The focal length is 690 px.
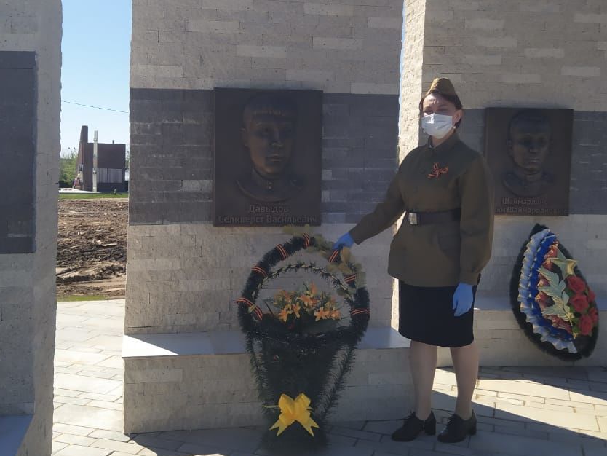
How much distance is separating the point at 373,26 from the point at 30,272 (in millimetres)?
3015

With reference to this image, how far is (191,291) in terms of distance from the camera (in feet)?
15.9

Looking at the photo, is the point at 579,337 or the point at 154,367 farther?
the point at 579,337

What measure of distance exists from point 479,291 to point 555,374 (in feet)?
3.16

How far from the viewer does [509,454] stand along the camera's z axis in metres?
4.21

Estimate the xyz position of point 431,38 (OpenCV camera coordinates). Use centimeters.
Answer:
(112, -167, 605)

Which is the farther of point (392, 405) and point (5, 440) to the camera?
point (392, 405)

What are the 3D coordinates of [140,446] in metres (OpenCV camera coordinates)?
(-0.98, 1.32, 4.14)

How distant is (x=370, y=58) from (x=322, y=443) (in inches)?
105

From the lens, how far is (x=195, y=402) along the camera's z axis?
4423 mm

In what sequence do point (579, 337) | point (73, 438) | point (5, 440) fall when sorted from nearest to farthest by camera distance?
point (5, 440) < point (73, 438) < point (579, 337)

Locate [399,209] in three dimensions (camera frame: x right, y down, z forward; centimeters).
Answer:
(61, -12, 441)

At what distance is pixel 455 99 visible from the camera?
163 inches

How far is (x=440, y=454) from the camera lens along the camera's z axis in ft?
13.7

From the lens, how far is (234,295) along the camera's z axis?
16.2ft

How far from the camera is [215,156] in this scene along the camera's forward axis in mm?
4700

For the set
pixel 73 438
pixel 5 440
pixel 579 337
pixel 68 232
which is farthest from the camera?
pixel 68 232

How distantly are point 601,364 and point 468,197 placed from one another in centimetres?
298

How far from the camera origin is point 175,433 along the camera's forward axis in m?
4.37

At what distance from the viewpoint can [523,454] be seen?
13.9 feet

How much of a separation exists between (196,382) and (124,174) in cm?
3932

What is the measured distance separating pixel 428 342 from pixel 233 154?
1.79m
